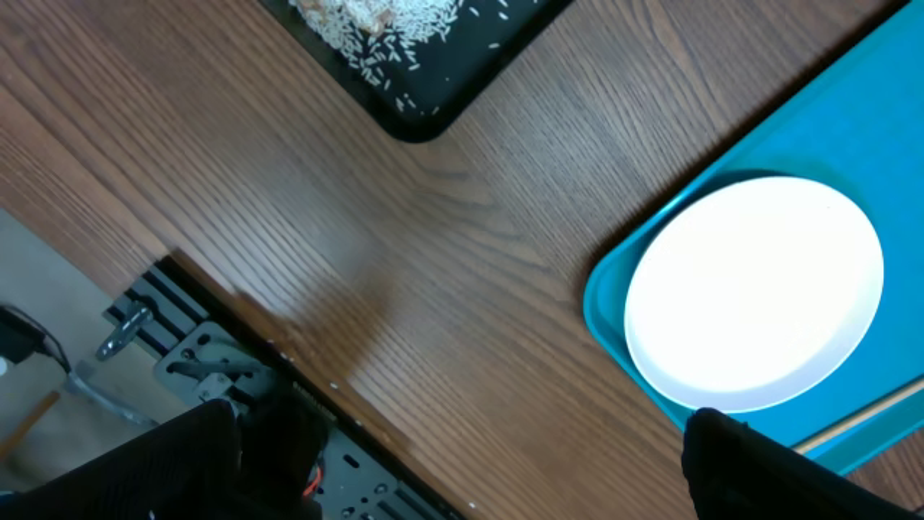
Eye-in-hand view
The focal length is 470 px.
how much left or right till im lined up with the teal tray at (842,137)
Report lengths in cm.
26.3 cm to the right.
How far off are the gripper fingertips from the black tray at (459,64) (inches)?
Roughly 10.2 in.
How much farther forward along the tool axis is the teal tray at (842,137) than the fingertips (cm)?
Roughly 25.7 cm.
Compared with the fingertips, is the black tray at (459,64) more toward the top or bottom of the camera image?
Top.
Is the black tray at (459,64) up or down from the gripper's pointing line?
Up.
